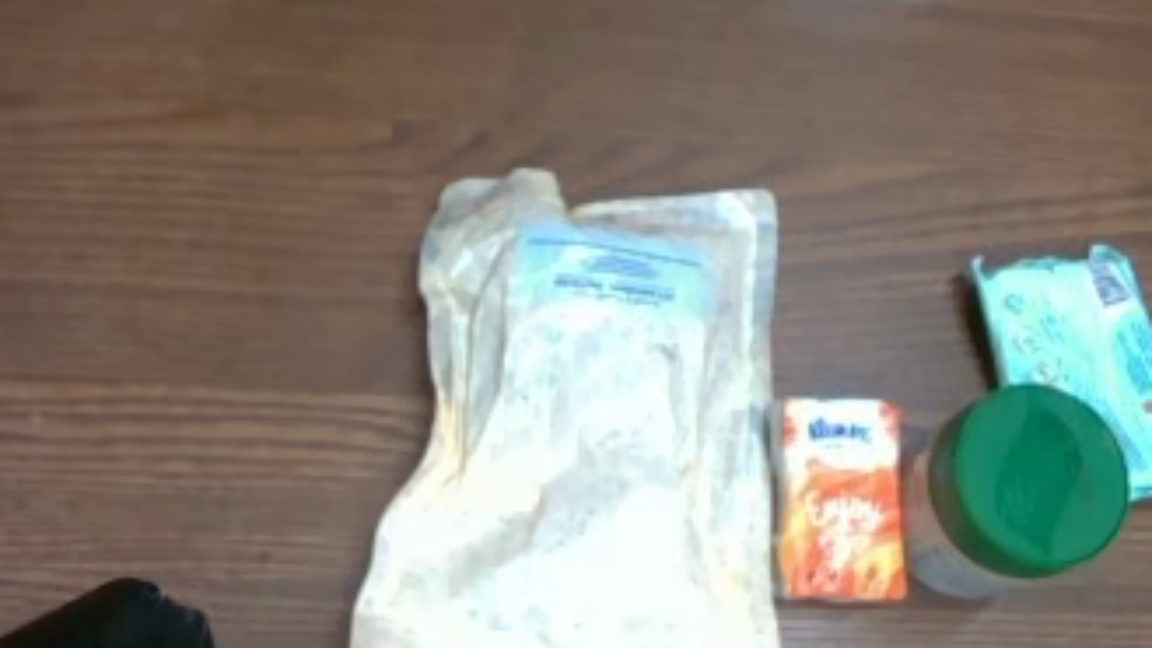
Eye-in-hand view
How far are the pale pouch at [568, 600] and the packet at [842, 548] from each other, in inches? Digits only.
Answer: 4.1
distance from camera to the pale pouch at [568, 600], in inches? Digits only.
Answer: 15.8
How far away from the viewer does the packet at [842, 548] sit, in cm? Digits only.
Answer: 42.8
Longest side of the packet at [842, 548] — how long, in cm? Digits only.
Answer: 7.5
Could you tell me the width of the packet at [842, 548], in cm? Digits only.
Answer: 4.6
